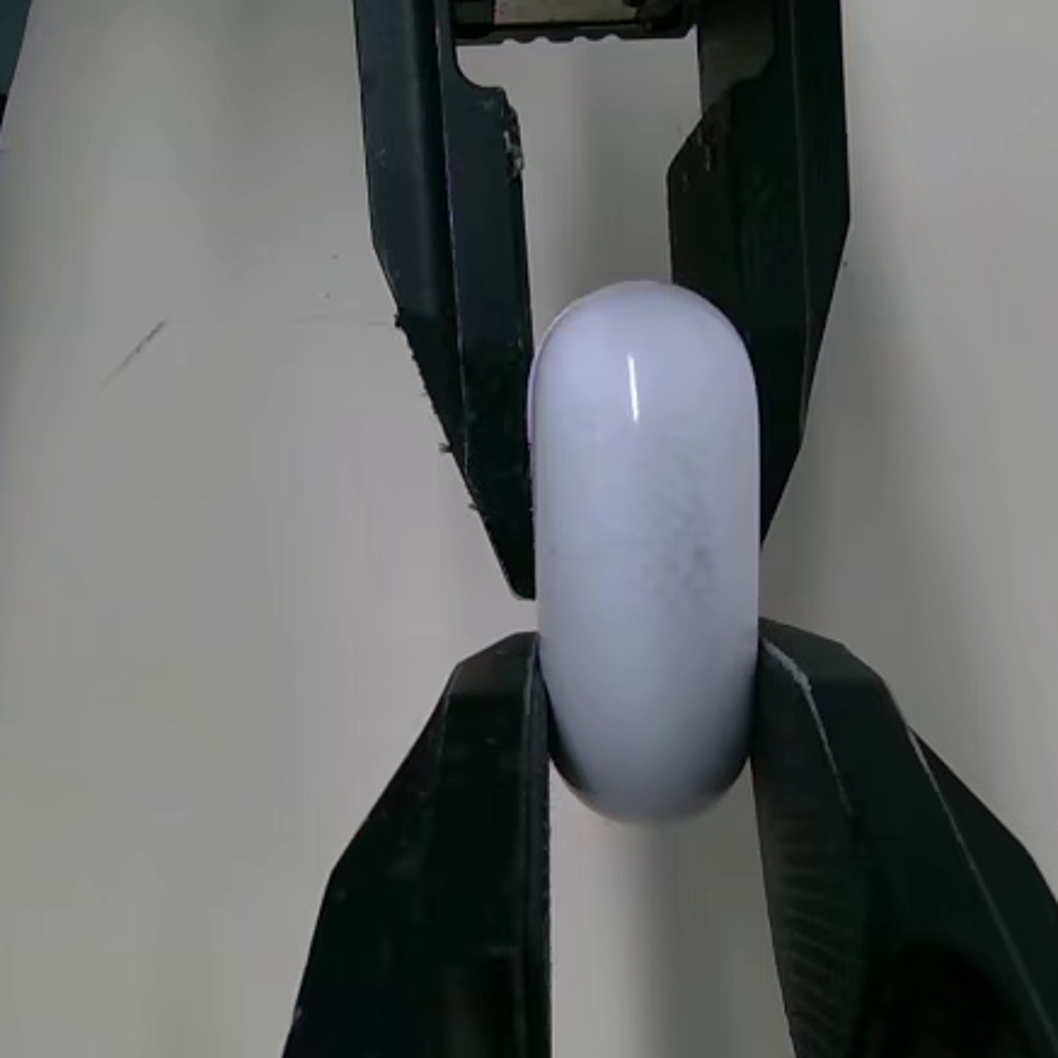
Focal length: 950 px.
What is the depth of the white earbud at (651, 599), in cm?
8.2
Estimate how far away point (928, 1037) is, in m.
0.062
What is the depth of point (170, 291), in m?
0.220
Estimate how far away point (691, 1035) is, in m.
0.165
